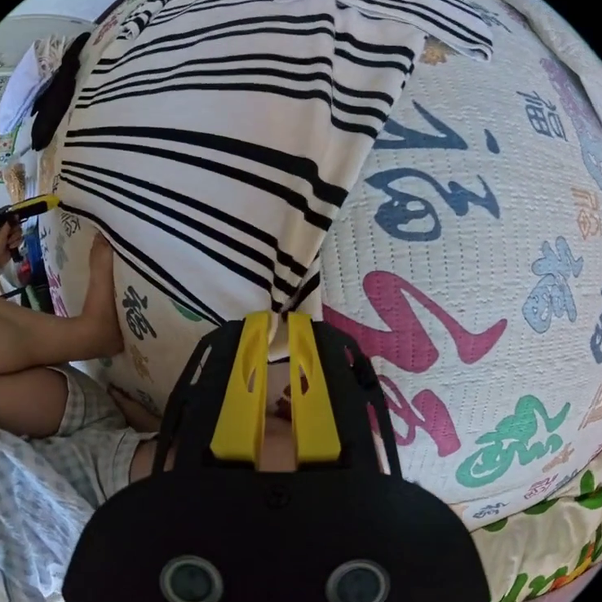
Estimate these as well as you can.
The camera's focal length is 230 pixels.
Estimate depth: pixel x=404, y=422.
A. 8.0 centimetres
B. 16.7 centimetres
B
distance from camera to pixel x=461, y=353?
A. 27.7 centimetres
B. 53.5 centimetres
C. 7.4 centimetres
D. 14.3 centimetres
D
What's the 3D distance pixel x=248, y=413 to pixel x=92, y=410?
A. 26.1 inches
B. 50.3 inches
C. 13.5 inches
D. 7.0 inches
C
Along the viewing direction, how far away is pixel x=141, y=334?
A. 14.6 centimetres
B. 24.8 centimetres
B
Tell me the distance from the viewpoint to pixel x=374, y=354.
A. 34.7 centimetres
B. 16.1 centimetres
B
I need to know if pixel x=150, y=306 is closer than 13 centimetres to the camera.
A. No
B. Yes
A
